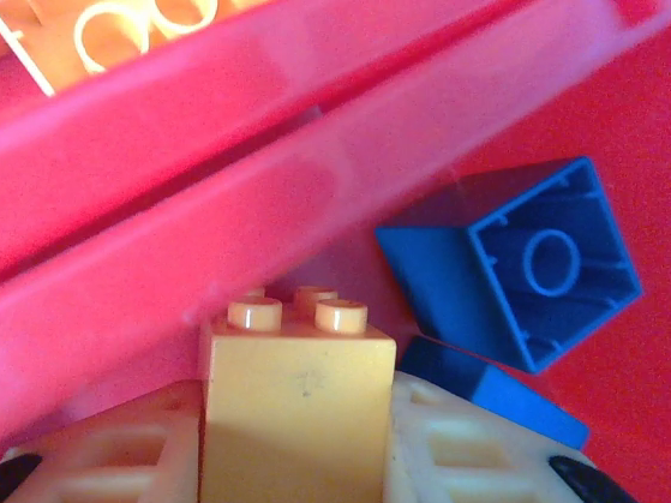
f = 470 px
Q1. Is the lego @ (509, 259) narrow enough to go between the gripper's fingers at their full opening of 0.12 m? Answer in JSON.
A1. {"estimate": true}

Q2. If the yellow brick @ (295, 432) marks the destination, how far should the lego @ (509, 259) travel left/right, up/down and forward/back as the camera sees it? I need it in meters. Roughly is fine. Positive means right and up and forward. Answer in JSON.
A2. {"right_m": -0.04, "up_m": -0.03, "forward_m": -0.02}

